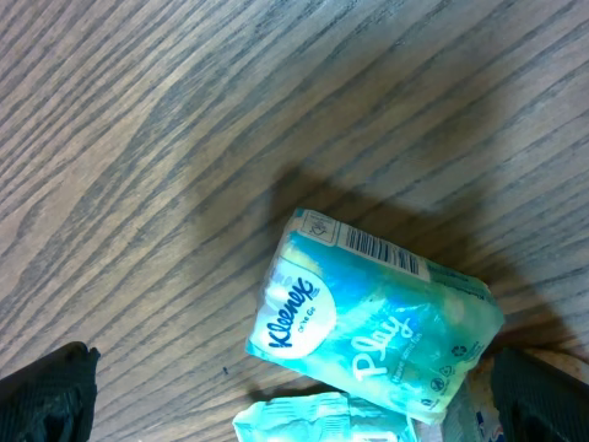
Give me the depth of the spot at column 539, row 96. 0.118 m
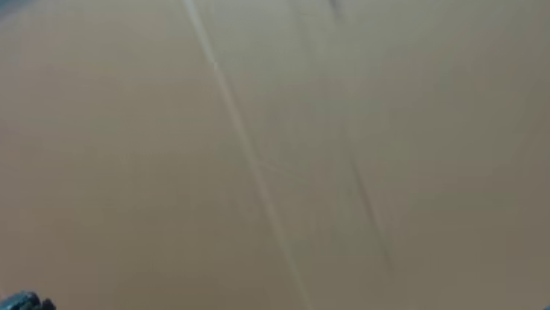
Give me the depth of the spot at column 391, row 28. 0.595 m
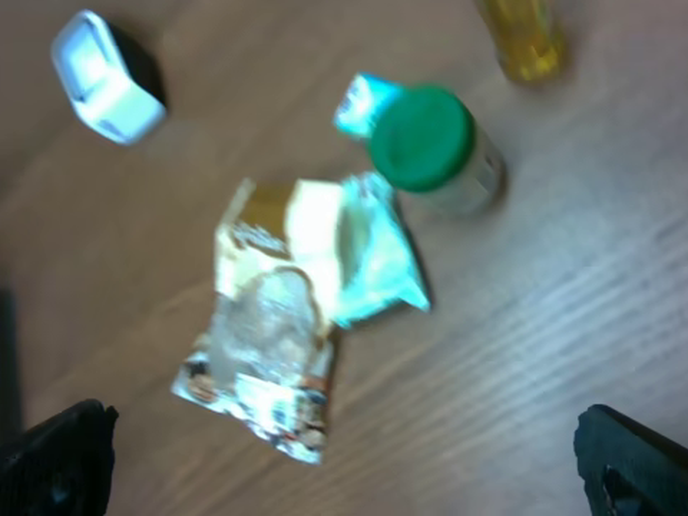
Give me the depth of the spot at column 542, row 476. 0.286 m
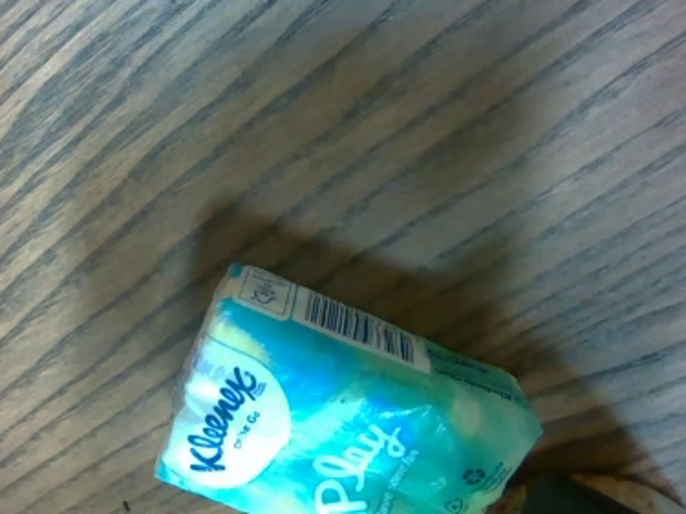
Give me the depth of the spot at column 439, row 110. 0.132 m
